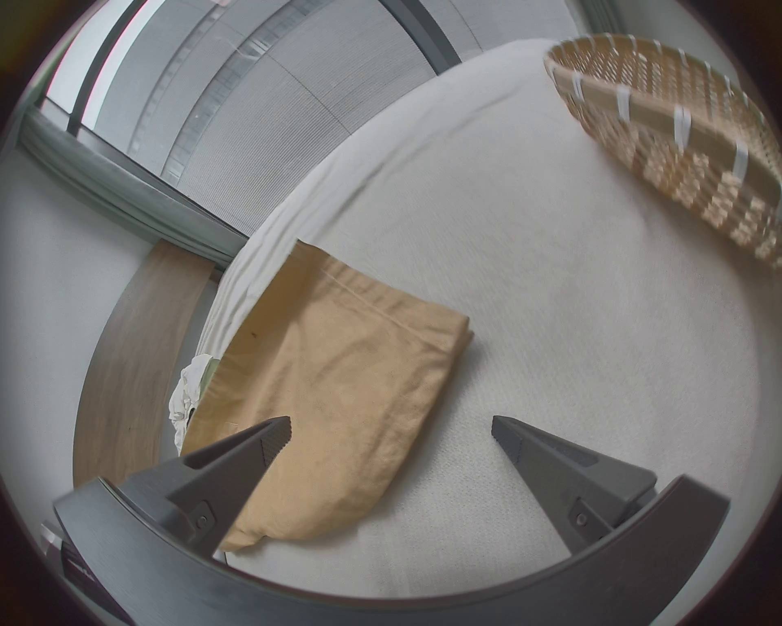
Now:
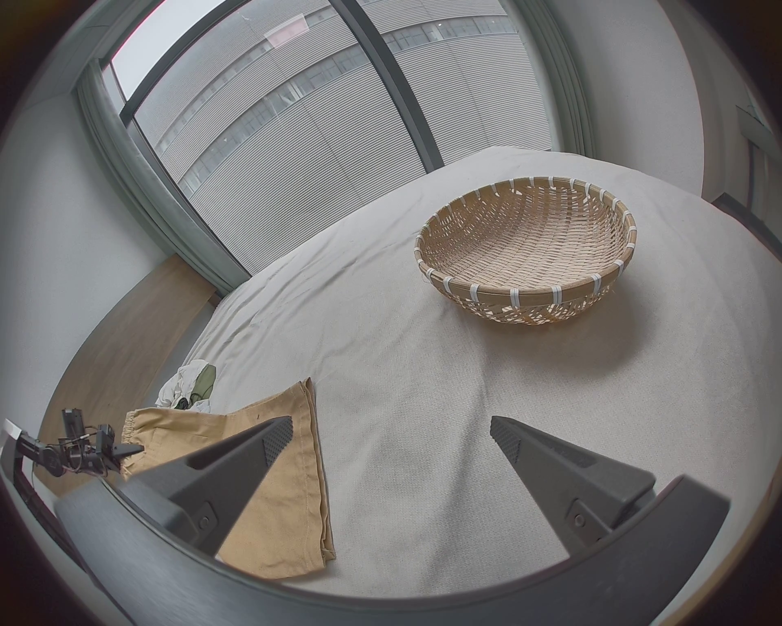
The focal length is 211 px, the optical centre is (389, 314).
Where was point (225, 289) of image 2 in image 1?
[224, 262]
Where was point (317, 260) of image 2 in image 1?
[320, 189]
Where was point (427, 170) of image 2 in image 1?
[439, 72]
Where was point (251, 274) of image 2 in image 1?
[248, 236]
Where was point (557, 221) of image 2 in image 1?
out of view
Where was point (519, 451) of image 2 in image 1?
on the gripper
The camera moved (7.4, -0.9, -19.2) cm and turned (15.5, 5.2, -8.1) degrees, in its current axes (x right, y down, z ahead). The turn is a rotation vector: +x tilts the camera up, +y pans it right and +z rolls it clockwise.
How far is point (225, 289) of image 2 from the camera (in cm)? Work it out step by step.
Same point in image 1: (224, 262)
Lens distortion: too large to triangulate
Depth ≈ 122.3 cm
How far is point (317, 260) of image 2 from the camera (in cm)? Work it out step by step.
Same point in image 1: (320, 189)
Lens distortion: too large to triangulate
Depth ≈ 71.2 cm
